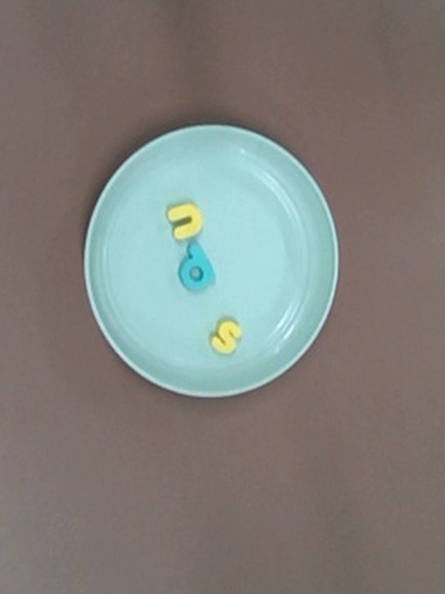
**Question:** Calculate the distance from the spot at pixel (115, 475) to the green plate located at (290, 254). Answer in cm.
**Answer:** 21.4

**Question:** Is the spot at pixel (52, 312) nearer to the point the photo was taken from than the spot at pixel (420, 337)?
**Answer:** Yep.

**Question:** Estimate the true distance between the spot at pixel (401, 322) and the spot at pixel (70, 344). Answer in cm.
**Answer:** 28.1

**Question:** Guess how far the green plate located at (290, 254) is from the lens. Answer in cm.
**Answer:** 54.8

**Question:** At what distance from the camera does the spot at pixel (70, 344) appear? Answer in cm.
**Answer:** 49.8

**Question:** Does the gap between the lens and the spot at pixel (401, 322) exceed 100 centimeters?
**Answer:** Nope.

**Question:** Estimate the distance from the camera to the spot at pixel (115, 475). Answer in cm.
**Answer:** 51.7

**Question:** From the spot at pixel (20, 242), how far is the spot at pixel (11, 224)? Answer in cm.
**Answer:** 1.4

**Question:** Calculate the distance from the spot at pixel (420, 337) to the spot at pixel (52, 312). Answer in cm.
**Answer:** 31.5

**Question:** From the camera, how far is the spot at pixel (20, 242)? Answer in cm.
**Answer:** 48.0

